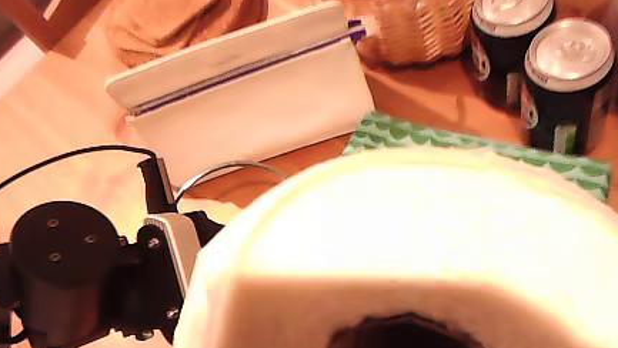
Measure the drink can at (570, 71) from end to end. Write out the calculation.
Real size ~ 10.7 cm
Edges: (563, 153), (576, 19)
Apparent size = sqrt((576 - 563)**2 + (153 - 19)**2) = 135 px
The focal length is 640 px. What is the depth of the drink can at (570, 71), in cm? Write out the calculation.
Distance from the camera = focal length * real size / apparent size = 640 * 10.7 / 135 = 50.7 cm
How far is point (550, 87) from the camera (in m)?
0.48
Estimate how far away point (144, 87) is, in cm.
58.1
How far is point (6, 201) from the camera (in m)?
0.75
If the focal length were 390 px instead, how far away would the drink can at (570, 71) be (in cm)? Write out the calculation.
Distance from the camera = focal length * real size / apparent size = 390 * 10.7 / 135 = 30.9 cm
